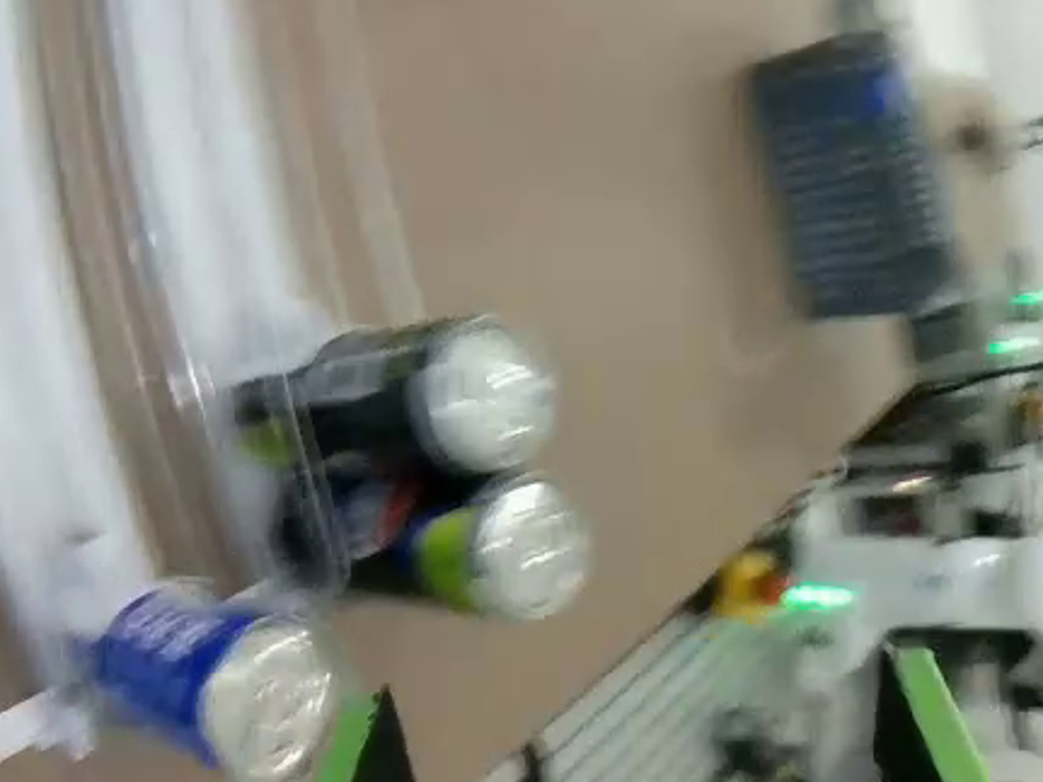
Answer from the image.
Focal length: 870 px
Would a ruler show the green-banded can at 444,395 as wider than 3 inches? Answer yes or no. no
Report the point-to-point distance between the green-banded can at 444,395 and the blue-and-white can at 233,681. 4.6 inches
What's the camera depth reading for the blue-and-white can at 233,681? 8.6 inches
